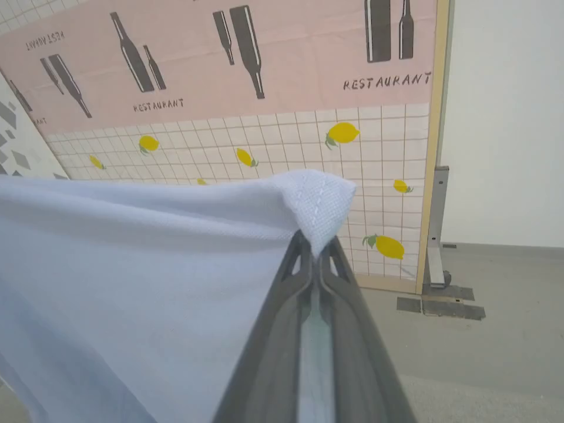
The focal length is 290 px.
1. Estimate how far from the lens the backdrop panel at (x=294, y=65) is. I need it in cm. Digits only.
62.8
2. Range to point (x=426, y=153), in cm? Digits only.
63.5
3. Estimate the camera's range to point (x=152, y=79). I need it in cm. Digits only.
77.2
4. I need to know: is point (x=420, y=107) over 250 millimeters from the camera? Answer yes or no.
Yes
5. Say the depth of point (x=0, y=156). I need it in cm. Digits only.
126.4
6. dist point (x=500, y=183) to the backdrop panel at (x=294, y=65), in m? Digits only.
0.666
